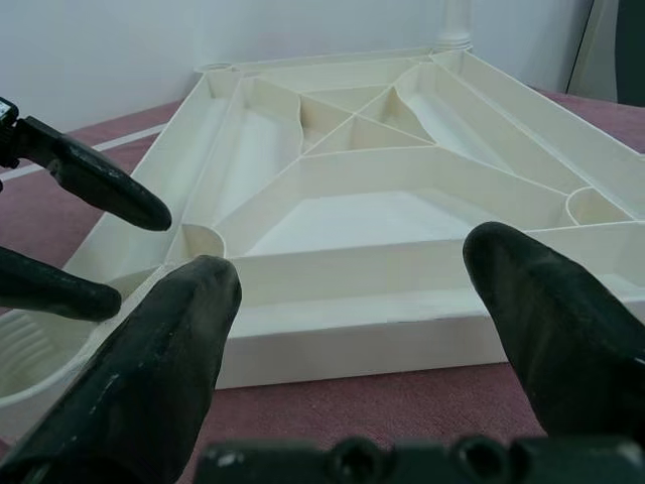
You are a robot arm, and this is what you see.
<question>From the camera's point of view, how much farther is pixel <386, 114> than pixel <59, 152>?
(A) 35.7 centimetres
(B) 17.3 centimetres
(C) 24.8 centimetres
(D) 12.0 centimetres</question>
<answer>(B)</answer>
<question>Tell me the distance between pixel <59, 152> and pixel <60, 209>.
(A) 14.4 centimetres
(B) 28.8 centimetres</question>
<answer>(A)</answer>
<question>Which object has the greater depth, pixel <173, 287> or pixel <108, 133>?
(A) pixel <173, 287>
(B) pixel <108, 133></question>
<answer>(B)</answer>
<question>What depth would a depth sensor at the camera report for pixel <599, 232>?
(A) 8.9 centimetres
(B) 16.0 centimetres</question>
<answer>(B)</answer>
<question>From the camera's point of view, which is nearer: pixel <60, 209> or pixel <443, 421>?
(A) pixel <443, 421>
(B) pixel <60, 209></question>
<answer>(A)</answer>
